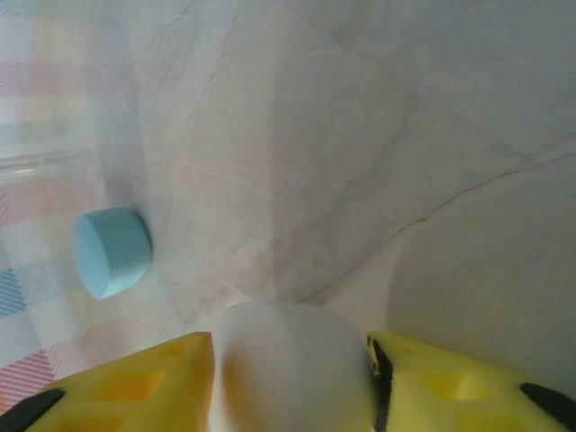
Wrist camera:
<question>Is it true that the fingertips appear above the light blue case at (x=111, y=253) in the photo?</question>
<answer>no</answer>
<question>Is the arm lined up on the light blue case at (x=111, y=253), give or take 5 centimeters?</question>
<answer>no</answer>
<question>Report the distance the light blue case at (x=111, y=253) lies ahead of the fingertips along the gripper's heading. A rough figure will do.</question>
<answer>7 centimeters</answer>
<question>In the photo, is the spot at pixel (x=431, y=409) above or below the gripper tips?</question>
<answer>below</answer>
